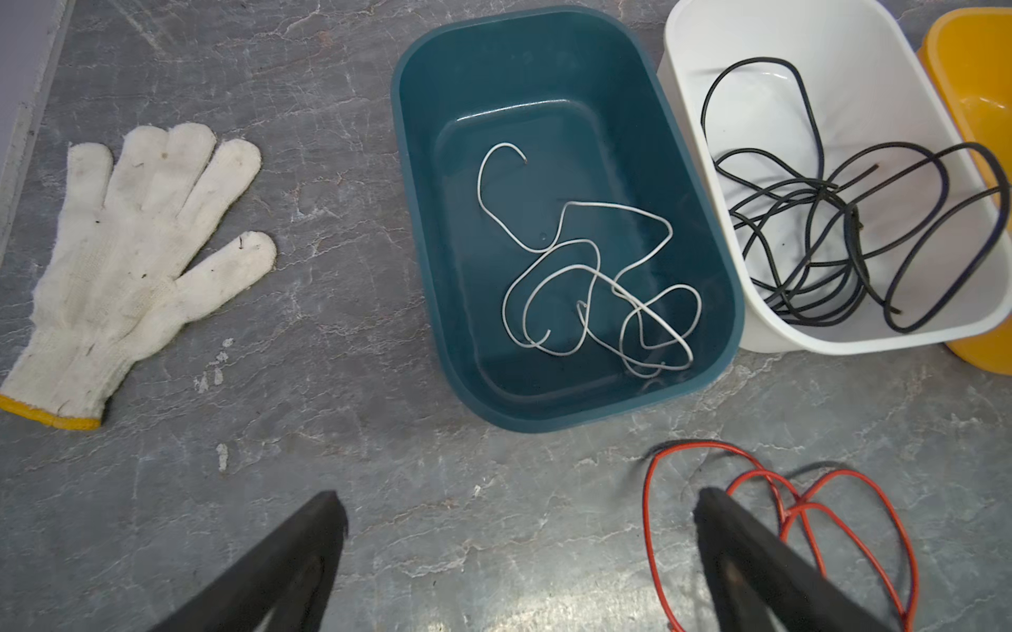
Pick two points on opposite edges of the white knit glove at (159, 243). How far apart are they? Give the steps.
Real size ≈ 18.7 cm
Edge pixels: (119, 382), (195, 124)
Apparent size = √((195 - 119)² + (382 - 124)²) = 269 px
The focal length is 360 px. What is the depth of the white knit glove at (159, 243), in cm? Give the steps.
Depth = focal length × real size / apparent size = 360 × 18.7 / 269 = 25.0 cm
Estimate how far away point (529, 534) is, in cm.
21.6
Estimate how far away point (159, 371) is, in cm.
23.5
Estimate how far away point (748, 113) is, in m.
0.295
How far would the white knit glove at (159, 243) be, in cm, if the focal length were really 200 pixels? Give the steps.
Depth = focal length × real size / apparent size = 200 × 18.7 / 269 = 13.9 cm
